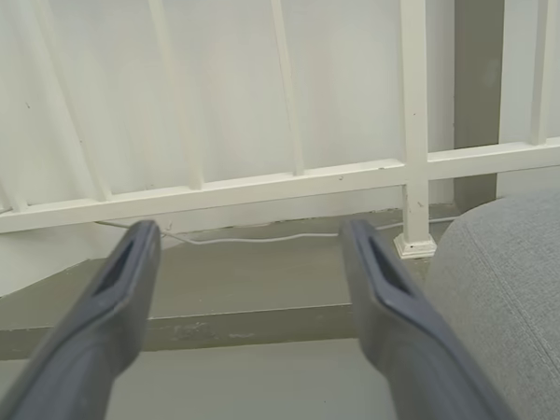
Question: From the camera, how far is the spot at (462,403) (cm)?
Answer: The depth is 7.1 cm.

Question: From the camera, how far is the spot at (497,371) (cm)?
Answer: The depth is 37.6 cm.

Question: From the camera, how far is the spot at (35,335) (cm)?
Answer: The depth is 84.8 cm.

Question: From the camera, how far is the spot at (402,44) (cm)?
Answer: The depth is 74.6 cm.

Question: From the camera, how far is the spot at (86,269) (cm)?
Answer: The depth is 102.9 cm.

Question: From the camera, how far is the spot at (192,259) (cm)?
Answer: The depth is 99.8 cm.

